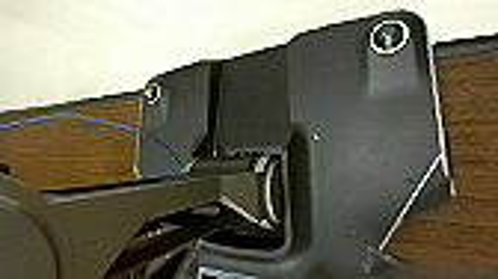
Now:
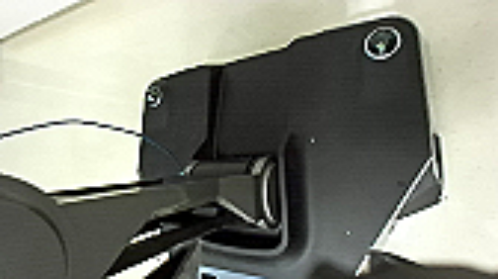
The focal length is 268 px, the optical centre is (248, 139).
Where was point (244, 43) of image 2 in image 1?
[244, 39]
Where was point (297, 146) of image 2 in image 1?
[301, 143]
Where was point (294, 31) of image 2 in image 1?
[296, 27]
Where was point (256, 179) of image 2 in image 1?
[259, 177]
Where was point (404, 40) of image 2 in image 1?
[411, 34]
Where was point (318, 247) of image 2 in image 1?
[322, 248]
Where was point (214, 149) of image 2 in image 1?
[215, 147]
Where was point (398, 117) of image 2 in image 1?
[406, 113]
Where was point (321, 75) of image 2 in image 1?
[325, 70]
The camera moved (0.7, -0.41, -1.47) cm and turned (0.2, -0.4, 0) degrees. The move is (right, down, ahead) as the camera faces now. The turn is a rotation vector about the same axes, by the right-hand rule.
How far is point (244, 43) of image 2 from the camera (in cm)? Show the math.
Match in image 1: (244, 39)
Lens distortion: small
Without the rotation = (244, 39) rotated by (-0.2, 0.4, 0) degrees = (246, 40)
Disparity in y = 40 - 43 = -3 px, too small to triangulate
Estimated depth ≈ 89.3 cm
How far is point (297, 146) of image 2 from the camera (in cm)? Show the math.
Match in image 1: (301, 143)
Lens distortion: small
Without the rotation = (301, 143) rotated by (-0.2, 0.4, 0) degrees = (303, 144)
Disparity in x = 303 - 297 = 6 px, too small to triangulate
Estimated depth ≈ 48.2 cm
